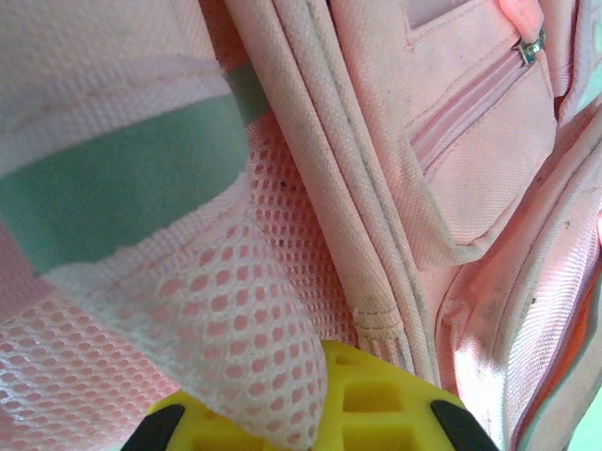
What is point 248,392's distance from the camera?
0.054 m

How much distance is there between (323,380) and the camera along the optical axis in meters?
0.063

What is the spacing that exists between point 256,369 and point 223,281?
14 mm

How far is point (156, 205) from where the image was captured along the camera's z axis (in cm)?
5.0

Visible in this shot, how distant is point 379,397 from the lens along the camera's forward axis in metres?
0.069

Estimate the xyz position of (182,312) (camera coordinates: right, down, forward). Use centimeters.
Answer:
(-1.7, 1.2, 5.1)

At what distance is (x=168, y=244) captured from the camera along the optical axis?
51mm

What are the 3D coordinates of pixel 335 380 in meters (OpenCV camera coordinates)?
(0.006, 0.030, 0.070)

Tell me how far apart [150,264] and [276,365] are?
0.024 m

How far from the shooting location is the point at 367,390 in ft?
0.232

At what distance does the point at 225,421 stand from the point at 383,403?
2.9 cm

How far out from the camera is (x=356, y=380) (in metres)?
0.071

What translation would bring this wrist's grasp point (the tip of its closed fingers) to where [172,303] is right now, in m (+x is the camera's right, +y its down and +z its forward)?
(-0.019, -0.024, -0.042)

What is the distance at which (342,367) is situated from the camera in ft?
0.245

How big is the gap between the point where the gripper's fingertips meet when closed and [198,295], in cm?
5.1

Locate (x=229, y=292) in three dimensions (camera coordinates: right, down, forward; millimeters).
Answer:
(-11, 10, 54)

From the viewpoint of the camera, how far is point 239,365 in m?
0.054
